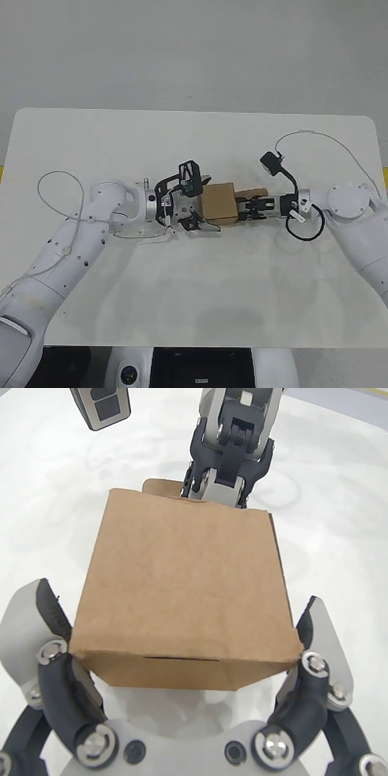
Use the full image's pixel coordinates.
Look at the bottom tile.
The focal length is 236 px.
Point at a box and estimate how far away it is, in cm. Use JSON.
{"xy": [187, 584], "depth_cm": 9.3}
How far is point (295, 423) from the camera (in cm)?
34.3
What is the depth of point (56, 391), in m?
0.30
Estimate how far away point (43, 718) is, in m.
0.08
